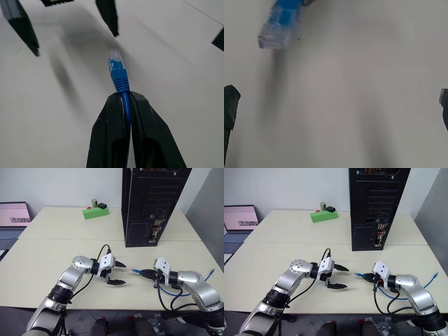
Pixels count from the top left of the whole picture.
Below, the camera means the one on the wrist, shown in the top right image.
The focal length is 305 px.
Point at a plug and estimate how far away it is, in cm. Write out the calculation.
Pixel: (278, 27)
Opposite edges: (273, 5), (298, 15)
Size in the image = √((298 − 273)² + (15 − 5)²) = 27 px
True size ≈ 1.2 cm
Distance from the camera = focal length × true size / size in the image = 305 × 1.2 / 27 = 13.6 cm
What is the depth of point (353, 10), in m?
0.221
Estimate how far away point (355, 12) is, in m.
0.219
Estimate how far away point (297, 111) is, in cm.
17.2
